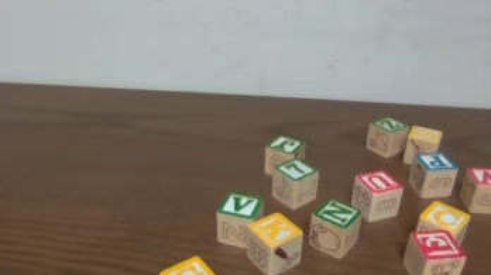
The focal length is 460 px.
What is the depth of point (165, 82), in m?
0.630
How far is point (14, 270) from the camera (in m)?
0.338
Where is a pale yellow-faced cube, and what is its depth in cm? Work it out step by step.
Location: (275, 236)
Endpoints: (248, 257), (301, 230)
Apparent size = √((301 − 248)² + (257 − 230)²) = 59 px
Actual size ≈ 4.6 cm
Depth = focal length × actual size ÷ apparent size = 460 × 4.6 ÷ 59 = 35.9 cm
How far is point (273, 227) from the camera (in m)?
0.337
